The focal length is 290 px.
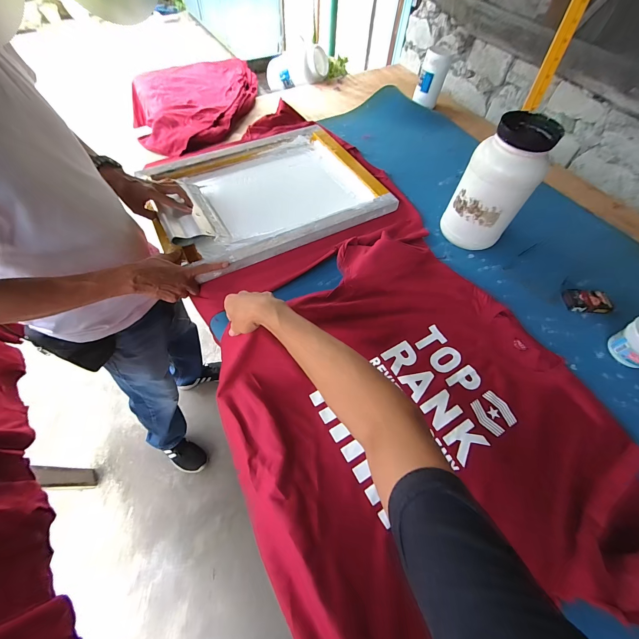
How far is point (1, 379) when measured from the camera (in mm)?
963

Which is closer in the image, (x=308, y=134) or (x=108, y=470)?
(x=308, y=134)

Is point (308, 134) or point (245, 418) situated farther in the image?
point (308, 134)

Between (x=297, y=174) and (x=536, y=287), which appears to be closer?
(x=536, y=287)

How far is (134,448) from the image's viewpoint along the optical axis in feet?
4.17

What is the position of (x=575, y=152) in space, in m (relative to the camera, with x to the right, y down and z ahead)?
(0.899, -0.587, 1.014)

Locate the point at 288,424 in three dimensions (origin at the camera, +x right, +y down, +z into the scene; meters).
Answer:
(-0.053, 0.183, 0.502)

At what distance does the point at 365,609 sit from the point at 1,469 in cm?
103.6

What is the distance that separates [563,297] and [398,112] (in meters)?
0.87

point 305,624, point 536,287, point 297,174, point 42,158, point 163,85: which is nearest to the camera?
point 305,624

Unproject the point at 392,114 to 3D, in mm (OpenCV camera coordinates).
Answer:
(267, -751, 1059)

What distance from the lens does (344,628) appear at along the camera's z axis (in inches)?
13.94

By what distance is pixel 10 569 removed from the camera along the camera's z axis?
0.70m

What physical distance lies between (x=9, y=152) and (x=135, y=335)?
1.422 feet

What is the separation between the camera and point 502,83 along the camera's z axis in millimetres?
1119

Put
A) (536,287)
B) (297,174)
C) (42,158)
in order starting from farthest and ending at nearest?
(297,174)
(536,287)
(42,158)

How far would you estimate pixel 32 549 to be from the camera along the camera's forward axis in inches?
29.45

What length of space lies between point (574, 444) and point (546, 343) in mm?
210

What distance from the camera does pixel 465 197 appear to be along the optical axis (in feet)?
2.19

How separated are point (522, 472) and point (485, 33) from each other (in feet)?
4.87

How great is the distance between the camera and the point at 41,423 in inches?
51.43

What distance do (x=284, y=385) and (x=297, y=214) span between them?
0.51 metres

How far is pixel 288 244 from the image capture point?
2.334 feet
